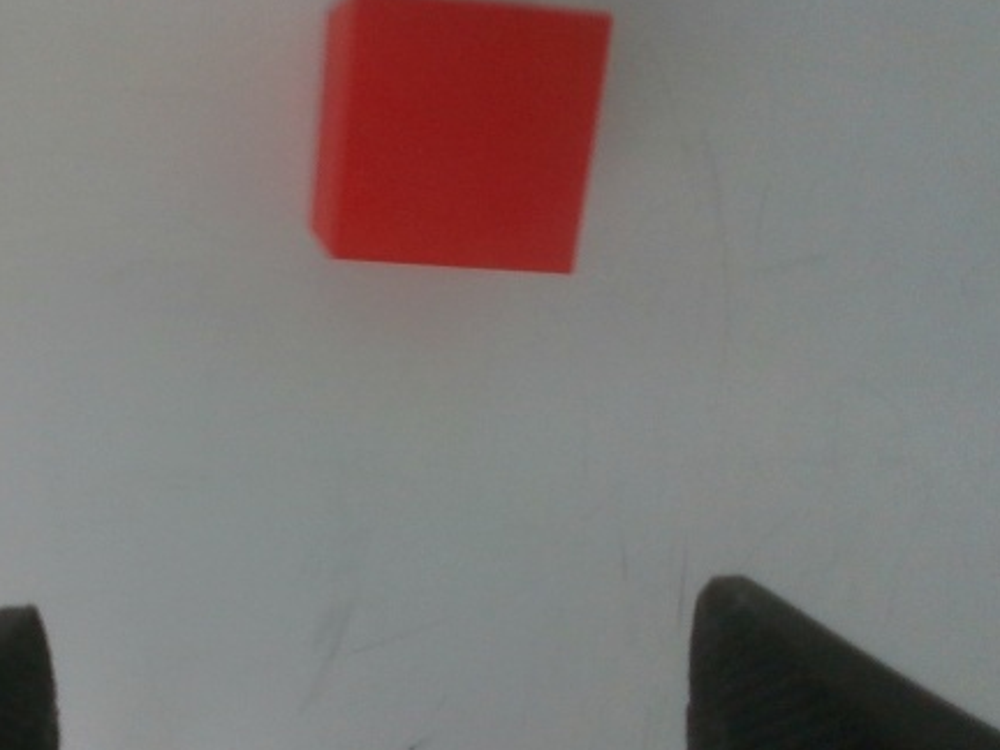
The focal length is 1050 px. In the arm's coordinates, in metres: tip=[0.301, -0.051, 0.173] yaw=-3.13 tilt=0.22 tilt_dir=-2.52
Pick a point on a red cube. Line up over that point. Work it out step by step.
Red cube: pixel (464, 130)
Going straight down, the gripper lands at: (257, 395)
Offset right in the picture ≈ 0.039 m
Offset up in the picture ≈ 0.062 m
Picture right, in the arm's axes = (cos(yaw), sin(yaw)) = (cos(-3.13), sin(-3.13)) = (-1.000, -0.012)
Picture up, in the arm's axes = (-sin(yaw), cos(yaw)) = (0.012, -1.000)
Move = offset right · picture right + offset up · picture up = 0.039 · (-1.000, -0.012) + 0.062 · (0.012, -1.000) = (-0.038, -0.062) m
New position = tip + move = (0.301, -0.051) + (-0.038, -0.062) = (0.263, -0.113) m
Length of the move = √((-0.038)² + (-0.062)²) = 0.073 m
Already lined up (within 0.02 m)? 0.073 ≥ 0.02, so no
